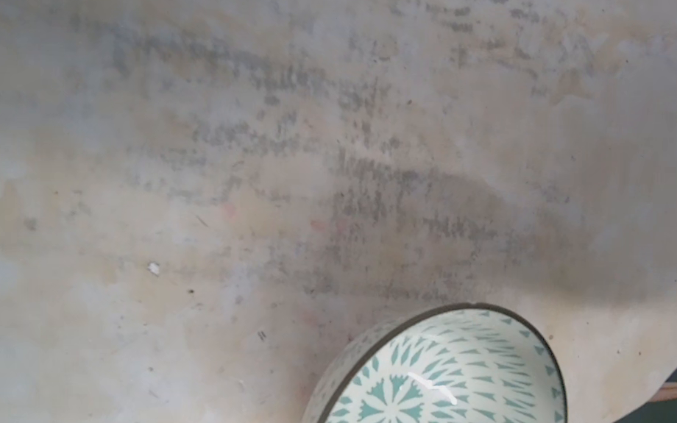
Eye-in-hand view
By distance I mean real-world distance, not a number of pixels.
1. Please compute the straight-line distance between the spot at pixel (369, 297) and the spot at pixel (507, 326).
Roughly 62 millimetres.
2. Distance from the spot at pixel (406, 224) to the spot at pixel (546, 43)?
Roughly 102 millimetres.
3. Which is closer: the spot at pixel (369, 297), the spot at pixel (507, 326)?
The spot at pixel (507, 326).
4. What's the depth to the spot at pixel (625, 34)?
Roughly 254 millimetres.
